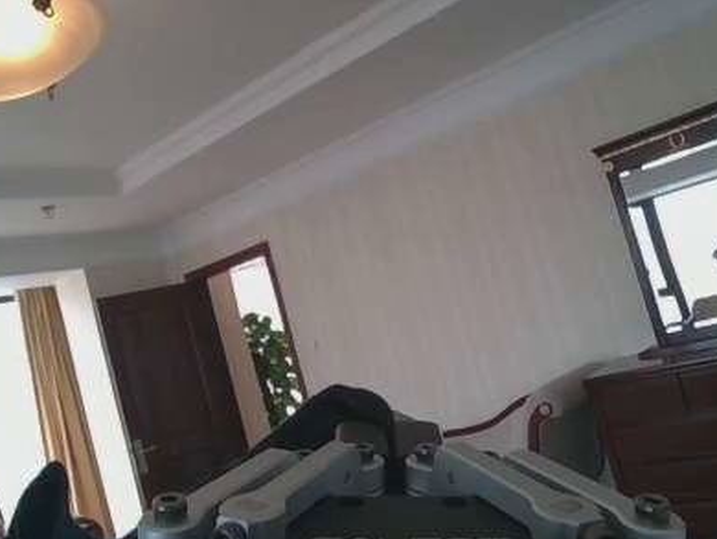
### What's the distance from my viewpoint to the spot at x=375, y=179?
roughly 4303 mm

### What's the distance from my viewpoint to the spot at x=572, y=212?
roughly 3610 mm

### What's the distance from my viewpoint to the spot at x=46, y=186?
roughly 3834 mm

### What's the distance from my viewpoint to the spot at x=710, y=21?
roughly 3146 mm

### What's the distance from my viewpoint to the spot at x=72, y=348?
roughly 5051 mm

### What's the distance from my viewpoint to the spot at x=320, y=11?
roughly 2834 mm

